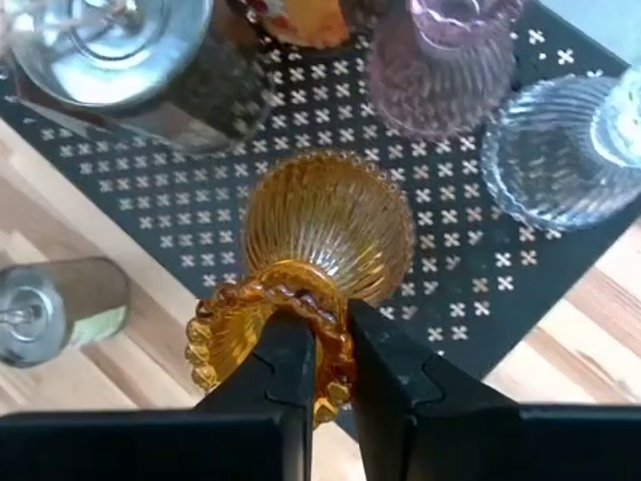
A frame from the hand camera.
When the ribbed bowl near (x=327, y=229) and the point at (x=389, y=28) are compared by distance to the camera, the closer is the ribbed bowl near (x=327, y=229).
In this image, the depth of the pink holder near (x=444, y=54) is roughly 6.1 in.
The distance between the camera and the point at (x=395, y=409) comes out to 2.5 in.
